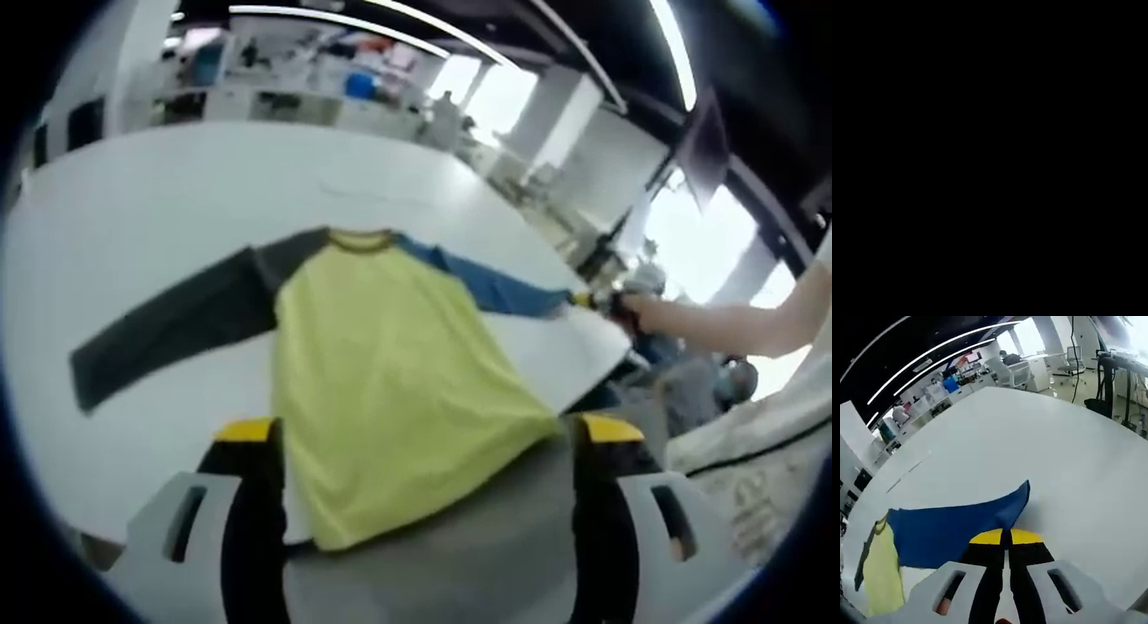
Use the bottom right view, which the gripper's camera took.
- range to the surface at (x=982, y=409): 50.8 centimetres
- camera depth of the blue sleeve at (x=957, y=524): 19.7 centimetres
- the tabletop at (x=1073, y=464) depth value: 17.7 centimetres
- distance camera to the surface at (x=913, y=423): 198.5 centimetres
